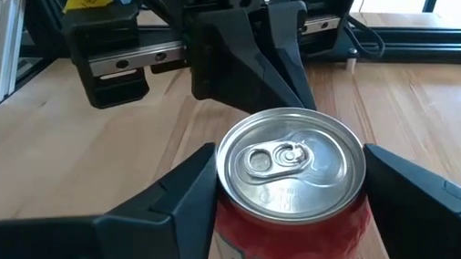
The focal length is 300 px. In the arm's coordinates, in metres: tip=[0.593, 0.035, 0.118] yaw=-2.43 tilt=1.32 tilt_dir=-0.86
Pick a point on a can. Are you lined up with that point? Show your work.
Can: at (293, 215)
Where the gripper would land if lowered straight down: (298, 156)
Error right in the picture ≈ -0.004 m
Error up in the picture ≈ -0.027 m
Picture right, in the arm's axes = (cos(yaw), sin(yaw)) = (cos(-2.43), sin(-2.43)) = (-0.757, -0.653)
Picture up, in the arm's axes = (-sin(yaw), cos(yaw)) = (0.653, -0.757)
Move = error right * picture right + error up * picture up = -0.004 * (-0.757, -0.653) + (-0.027) * (0.653, -0.757) = (-0.015, 0.023) m
Target = tip + move = (0.593, 0.035) + (-0.015, 0.023) = (0.578, 0.058) m
Length of the move = sqrt((-0.015)^2 + 0.023^2) = 0.027 m
Lined up (within 0.02 m)? 0.027 >= 0.02, so no
